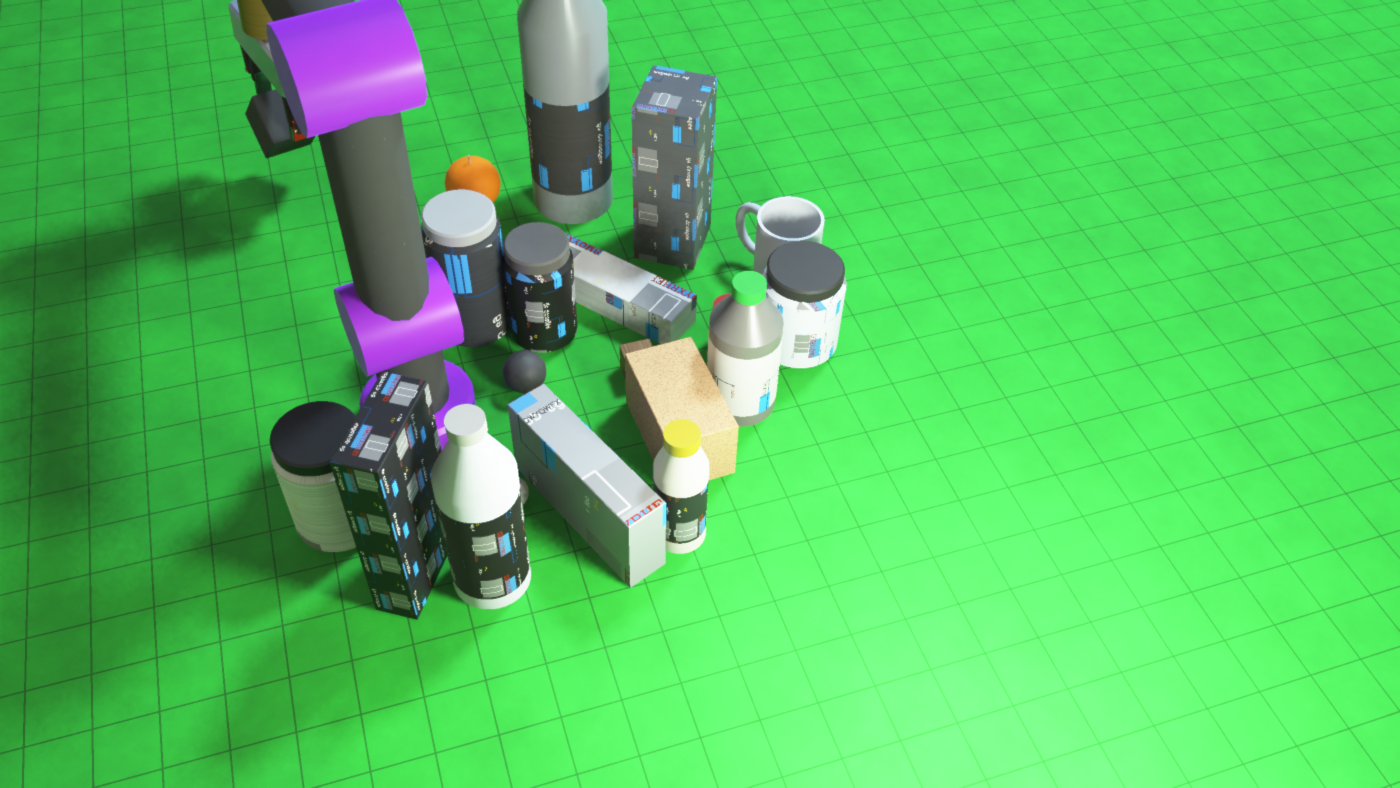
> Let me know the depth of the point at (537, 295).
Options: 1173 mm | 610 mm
1173 mm
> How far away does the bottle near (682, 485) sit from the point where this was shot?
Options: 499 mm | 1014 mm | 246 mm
1014 mm
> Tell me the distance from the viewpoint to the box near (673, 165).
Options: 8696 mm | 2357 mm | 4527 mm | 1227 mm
1227 mm
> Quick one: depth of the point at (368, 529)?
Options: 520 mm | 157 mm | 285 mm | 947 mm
947 mm
